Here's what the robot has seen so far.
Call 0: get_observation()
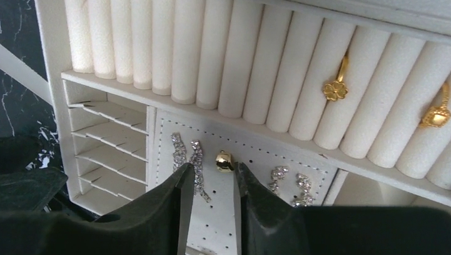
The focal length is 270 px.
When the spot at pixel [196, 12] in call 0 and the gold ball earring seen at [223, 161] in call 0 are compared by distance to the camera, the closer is the spot at pixel [196, 12] in call 0.
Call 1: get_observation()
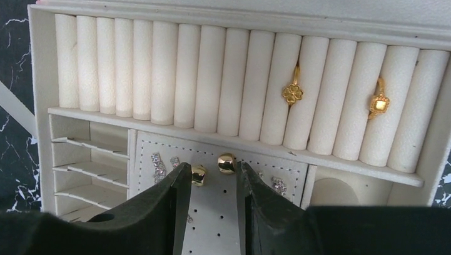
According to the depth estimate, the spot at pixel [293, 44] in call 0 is 5 in from the camera.
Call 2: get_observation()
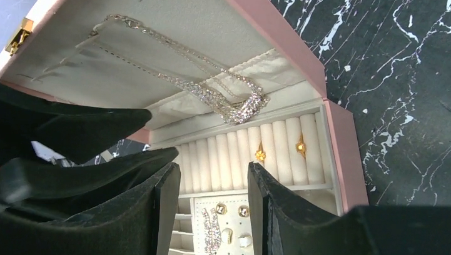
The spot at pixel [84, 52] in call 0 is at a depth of 6 in.
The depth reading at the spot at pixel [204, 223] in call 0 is 7 in.
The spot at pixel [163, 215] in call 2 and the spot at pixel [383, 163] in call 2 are 9 in apart.
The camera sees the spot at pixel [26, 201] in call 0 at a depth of 6 in.
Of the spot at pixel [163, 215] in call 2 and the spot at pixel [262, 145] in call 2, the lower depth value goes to the spot at pixel [163, 215] in call 2.
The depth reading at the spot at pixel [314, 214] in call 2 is 3 in.
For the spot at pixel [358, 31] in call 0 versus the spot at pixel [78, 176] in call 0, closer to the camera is the spot at pixel [358, 31] in call 0.
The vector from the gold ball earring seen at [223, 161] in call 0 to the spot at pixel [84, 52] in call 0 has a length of 4 in.
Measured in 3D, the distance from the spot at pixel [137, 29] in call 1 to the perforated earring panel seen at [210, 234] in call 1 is 5 in.
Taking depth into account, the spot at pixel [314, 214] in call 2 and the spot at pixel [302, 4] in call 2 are 12 in apart.
